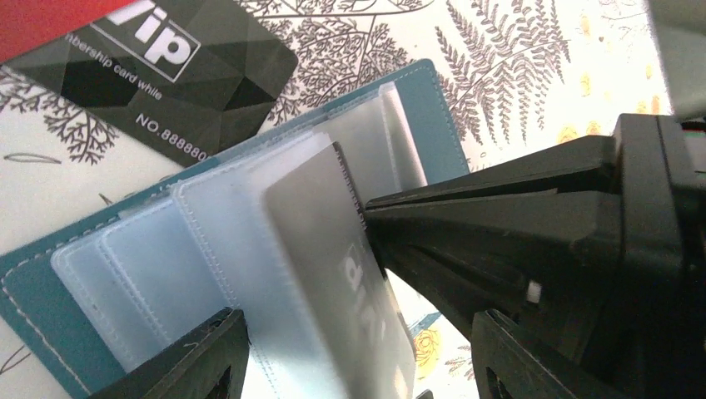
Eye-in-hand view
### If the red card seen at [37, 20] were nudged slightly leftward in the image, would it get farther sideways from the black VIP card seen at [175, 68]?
yes

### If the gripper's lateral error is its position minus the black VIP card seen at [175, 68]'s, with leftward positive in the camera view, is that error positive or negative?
negative

